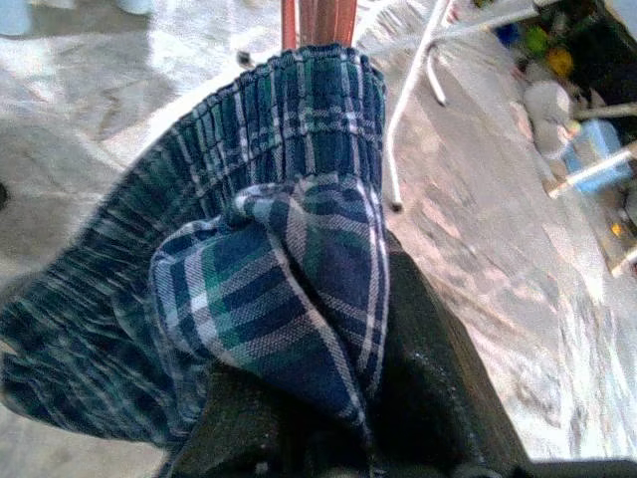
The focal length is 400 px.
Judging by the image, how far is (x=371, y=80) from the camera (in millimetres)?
88

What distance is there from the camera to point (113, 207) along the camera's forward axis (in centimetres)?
12.4

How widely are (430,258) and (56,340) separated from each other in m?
1.162

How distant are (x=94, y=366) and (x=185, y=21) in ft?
3.563

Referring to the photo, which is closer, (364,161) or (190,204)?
(364,161)

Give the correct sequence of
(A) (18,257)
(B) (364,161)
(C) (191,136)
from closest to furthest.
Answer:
(B) (364,161), (C) (191,136), (A) (18,257)

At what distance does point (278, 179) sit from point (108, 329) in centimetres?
8.1

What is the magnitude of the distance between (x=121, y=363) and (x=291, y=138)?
0.090 meters

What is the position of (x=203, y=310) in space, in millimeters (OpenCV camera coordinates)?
(-17, 11, 61)

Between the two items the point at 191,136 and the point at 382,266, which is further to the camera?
the point at 191,136

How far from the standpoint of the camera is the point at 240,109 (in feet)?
0.315

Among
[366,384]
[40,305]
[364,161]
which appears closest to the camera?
[366,384]

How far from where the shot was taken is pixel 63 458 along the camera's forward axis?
2.118 feet

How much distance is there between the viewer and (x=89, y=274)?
129 mm

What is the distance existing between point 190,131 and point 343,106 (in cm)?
4.6

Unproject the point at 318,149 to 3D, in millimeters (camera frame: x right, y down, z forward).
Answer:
(0, -17, 83)

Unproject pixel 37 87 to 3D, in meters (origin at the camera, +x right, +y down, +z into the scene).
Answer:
(-0.555, -0.291, 0.806)

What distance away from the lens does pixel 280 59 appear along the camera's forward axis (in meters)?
0.091

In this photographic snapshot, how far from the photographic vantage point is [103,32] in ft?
2.935

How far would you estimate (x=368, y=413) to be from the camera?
0.057 metres

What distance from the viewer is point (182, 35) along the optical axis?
3.278 ft

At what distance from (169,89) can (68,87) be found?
7.96 inches

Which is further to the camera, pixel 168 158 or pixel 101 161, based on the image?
pixel 101 161
